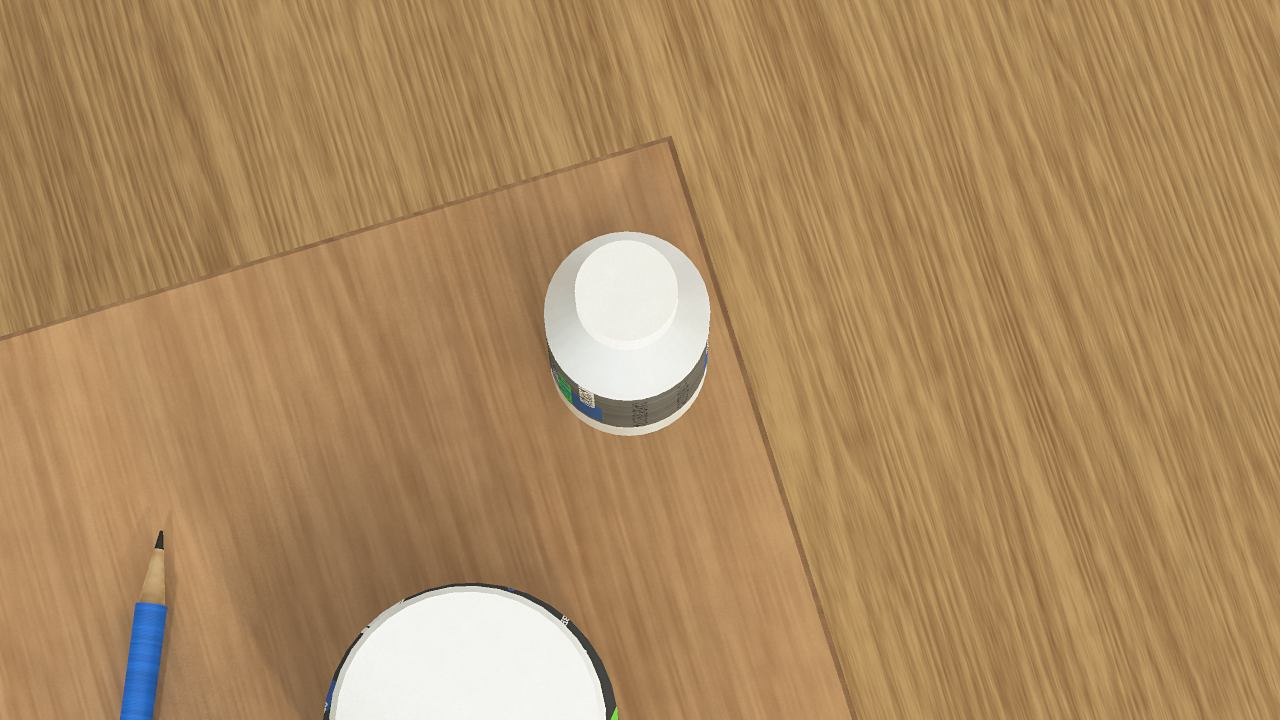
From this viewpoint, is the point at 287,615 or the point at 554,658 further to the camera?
the point at 287,615

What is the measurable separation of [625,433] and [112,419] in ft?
0.532

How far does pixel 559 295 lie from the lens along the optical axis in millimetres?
1143

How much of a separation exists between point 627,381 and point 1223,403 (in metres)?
0.965

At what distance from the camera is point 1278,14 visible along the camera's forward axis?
2095mm

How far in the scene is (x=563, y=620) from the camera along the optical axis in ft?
3.691

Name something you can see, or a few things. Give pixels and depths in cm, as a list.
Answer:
- bottle (627,332): 111.7 cm

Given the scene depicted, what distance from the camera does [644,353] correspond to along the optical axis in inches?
44.60

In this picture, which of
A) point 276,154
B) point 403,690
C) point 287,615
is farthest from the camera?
point 276,154

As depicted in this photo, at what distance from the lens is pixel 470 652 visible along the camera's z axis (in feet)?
3.624

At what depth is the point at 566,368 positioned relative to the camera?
1147mm

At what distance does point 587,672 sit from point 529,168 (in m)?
0.996

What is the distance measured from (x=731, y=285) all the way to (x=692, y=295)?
3.035 ft

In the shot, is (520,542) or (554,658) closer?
(554,658)

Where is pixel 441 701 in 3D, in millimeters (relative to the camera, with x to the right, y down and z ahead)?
(-57, 98, 1102)

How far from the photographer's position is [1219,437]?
2049mm

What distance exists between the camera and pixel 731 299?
206.5 centimetres

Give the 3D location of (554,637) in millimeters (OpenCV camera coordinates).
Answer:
(-25, 80, 1105)
